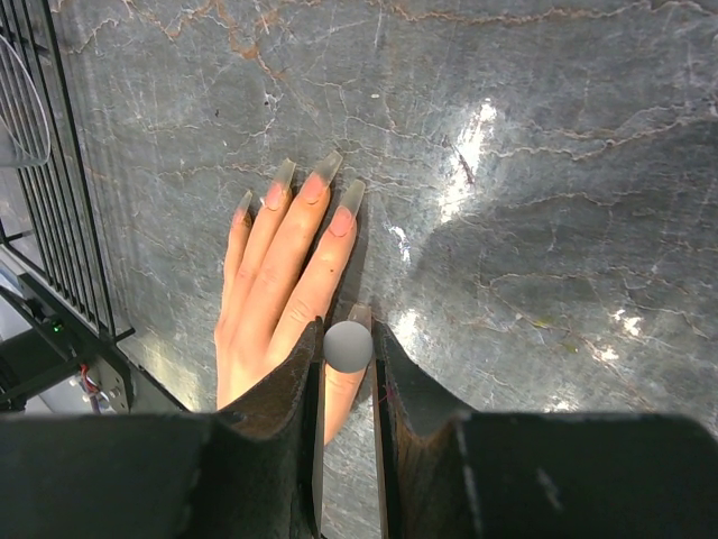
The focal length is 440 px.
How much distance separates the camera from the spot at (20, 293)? That's 0.493 m.
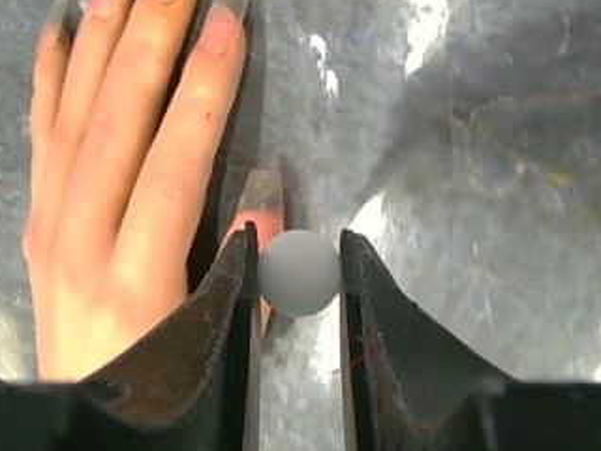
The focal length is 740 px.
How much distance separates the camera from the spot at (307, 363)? That's 0.229 m.
